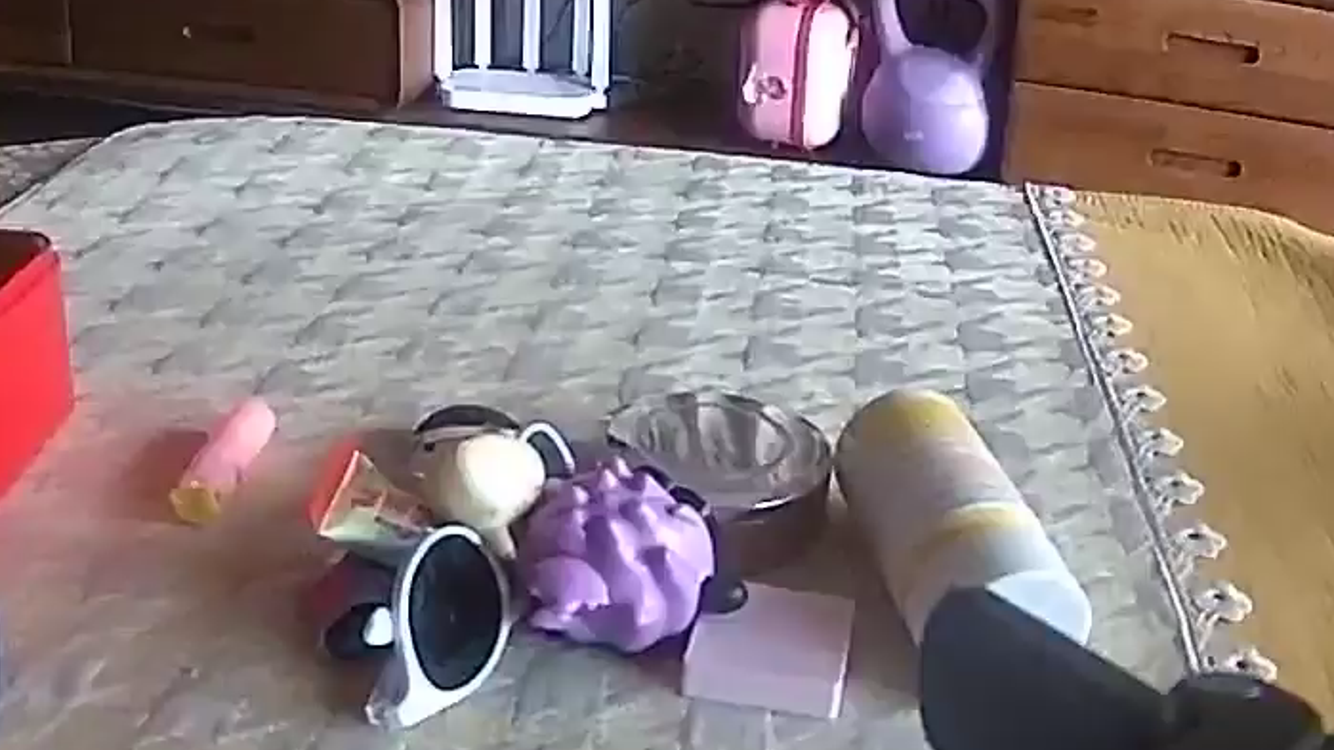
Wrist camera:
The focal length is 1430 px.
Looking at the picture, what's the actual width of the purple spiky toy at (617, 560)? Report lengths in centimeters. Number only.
5.1
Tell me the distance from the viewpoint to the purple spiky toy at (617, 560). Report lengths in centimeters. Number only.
35.0
